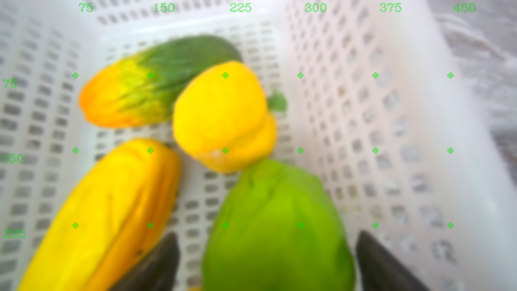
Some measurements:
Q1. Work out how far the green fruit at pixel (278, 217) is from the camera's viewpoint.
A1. about 0.090 meters

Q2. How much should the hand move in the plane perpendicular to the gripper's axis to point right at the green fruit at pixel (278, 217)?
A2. 0.007 meters right, 0.014 meters up

